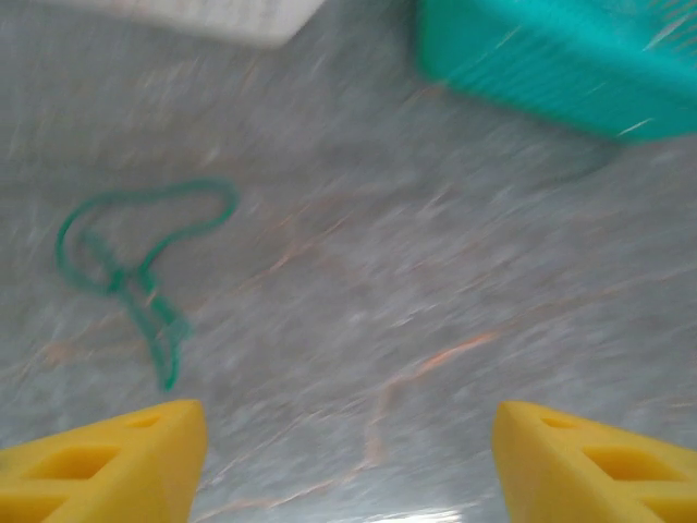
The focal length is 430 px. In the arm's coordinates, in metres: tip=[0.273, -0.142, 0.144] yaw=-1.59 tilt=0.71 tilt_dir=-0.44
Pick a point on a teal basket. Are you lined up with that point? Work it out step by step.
Teal basket: at (601, 87)
Going straight down, the gripper lands at: (265, 377)
Offset right in the picture: about 0.178 m
Offset up in the picture: about 0.158 m
Picture right, in the arm's axes = (cos(yaw), sin(yaw)) = (cos(-1.59), sin(-1.59)) = (-0.019, -1.000)
Picture up, in the arm's axes = (-sin(yaw), cos(yaw)) = (1.000, -0.019)
Move = offset right * picture right + offset up * picture up = 0.178 * (-0.019, -1.000) + 0.158 * (1.000, -0.019) = (0.155, -0.181) m
Goal = tip + move = (0.273, -0.142) + (0.155, -0.181) = (0.428, -0.323) m
Distance to move = sqrt(0.155^2 + (-0.181)^2) = 0.238 m
Lined up (within 0.02 m)? 0.238 >= 0.02, so no
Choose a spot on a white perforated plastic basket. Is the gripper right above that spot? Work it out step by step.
White perforated plastic basket: at (259, 22)
Going straight down, the gripper lands at: (265, 377)
Offset right in the picture: about -0.012 m
Offset up in the picture: about 0.184 m
Picture right, in the arm's axes = (cos(yaw), sin(yaw)) = (cos(-1.59), sin(-1.59)) = (-0.019, -1.000)
Picture up, in the arm's axes = (-sin(yaw), cos(yaw)) = (1.000, -0.019)
Move = offset right * picture right + offset up * picture up = -0.012 * (-0.019, -1.000) + 0.184 * (1.000, -0.019) = (0.184, 0.009) m
Goal = tip + move = (0.273, -0.142) + (0.184, 0.009) = (0.457, -0.133) m
Distance to move = sqrt(0.184^2 + 0.009^2) = 0.184 m
Lined up (within 0.02 m)? 0.184 >= 0.02, so no
